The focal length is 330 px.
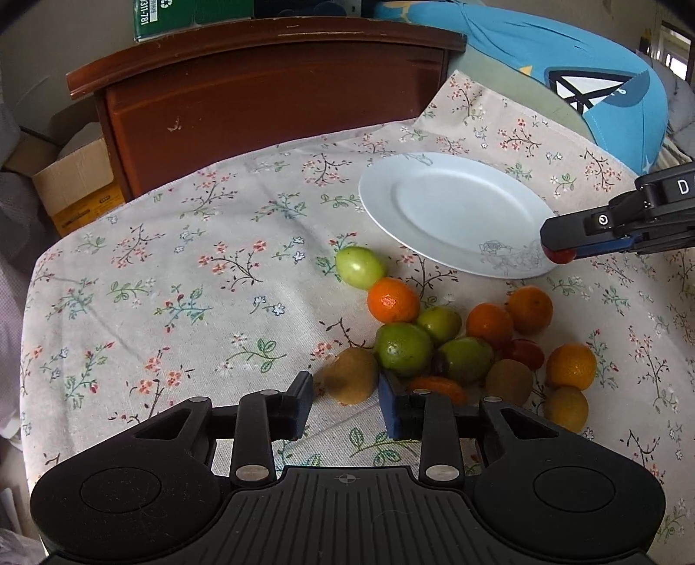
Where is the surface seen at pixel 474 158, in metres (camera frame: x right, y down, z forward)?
(0.169, -0.188, 0.379)

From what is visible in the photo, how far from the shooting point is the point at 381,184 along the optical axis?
0.294m

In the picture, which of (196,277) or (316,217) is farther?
(316,217)

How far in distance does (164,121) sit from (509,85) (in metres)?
0.420

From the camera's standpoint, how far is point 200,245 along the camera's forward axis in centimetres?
24.4

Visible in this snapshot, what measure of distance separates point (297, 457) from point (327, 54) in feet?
1.239

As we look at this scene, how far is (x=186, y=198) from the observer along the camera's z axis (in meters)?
0.285

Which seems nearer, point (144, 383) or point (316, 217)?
point (144, 383)

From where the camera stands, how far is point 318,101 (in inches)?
12.98

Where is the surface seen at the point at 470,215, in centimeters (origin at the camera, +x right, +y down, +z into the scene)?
(11.5, -8.0, 28.3)

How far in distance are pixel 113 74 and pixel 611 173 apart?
519 millimetres

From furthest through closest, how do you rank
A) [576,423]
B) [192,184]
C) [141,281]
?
[192,184], [141,281], [576,423]

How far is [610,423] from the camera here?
14.8 cm

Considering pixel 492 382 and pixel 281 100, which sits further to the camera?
pixel 281 100

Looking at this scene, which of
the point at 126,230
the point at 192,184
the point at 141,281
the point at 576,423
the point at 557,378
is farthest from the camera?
the point at 192,184

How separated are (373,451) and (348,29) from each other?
0.384 metres

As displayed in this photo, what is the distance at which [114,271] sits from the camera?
0.221 meters

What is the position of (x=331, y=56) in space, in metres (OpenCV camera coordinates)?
(-0.019, -0.274, 0.289)

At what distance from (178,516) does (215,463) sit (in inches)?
4.26

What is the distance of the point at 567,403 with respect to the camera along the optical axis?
0.141 metres

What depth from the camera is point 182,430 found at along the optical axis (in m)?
0.074

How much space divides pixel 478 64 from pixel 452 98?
0.076 meters

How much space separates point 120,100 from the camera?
20.4cm
